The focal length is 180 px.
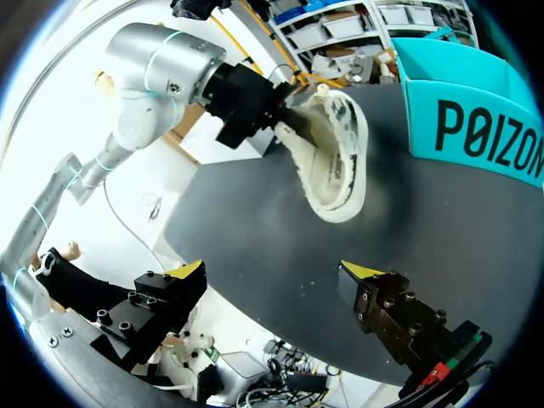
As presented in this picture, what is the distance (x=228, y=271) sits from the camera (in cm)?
36.1

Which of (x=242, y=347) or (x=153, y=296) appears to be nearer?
(x=153, y=296)

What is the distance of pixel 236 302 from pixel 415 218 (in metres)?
0.350

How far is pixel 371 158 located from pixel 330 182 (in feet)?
0.486

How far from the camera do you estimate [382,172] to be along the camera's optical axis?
27.7 centimetres

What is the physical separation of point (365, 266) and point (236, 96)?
285 millimetres

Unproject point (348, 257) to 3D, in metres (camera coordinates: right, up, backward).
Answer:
(0.116, -0.085, -0.246)

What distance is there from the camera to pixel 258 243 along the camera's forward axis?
356mm

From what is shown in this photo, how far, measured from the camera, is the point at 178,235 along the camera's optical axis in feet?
1.853

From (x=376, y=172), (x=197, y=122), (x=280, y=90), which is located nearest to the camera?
(x=280, y=90)

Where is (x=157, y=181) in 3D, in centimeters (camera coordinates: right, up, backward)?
(-97.0, 16.7, -130.0)

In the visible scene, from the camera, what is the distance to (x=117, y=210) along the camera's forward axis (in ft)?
3.499

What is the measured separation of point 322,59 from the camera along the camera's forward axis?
1803 millimetres

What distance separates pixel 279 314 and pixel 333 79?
8.421 feet

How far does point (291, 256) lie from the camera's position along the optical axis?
30.1 centimetres

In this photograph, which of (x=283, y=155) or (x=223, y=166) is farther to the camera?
(x=223, y=166)

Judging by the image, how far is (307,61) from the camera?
197.0 centimetres

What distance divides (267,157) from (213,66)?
330 mm

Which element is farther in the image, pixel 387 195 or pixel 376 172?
pixel 376 172

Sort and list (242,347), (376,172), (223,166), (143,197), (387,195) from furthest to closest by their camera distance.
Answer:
(143,197), (242,347), (223,166), (376,172), (387,195)

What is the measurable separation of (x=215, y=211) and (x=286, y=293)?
32.3 centimetres

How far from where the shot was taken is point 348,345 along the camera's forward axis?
0.565 ft

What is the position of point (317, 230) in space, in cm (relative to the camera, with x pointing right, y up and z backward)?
(7.8, -5.1, -29.9)
